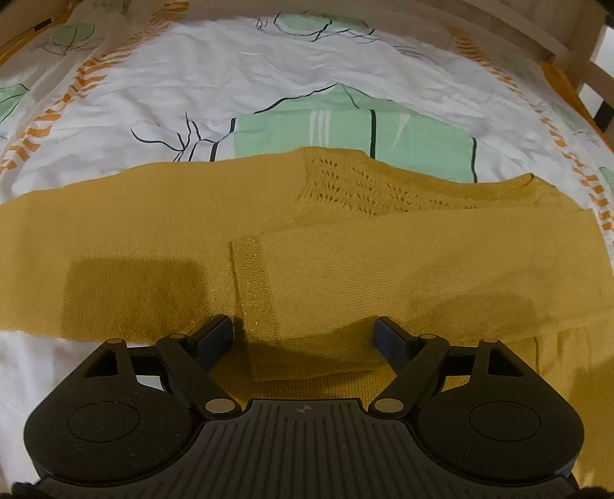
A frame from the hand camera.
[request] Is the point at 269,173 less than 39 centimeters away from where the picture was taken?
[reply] yes
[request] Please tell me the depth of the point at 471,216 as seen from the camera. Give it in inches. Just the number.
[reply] 7.3
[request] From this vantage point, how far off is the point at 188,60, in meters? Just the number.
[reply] 0.322
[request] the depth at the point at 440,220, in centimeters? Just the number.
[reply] 18.1
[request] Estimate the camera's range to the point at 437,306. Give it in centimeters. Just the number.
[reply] 14.7
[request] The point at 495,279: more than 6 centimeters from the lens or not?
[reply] yes
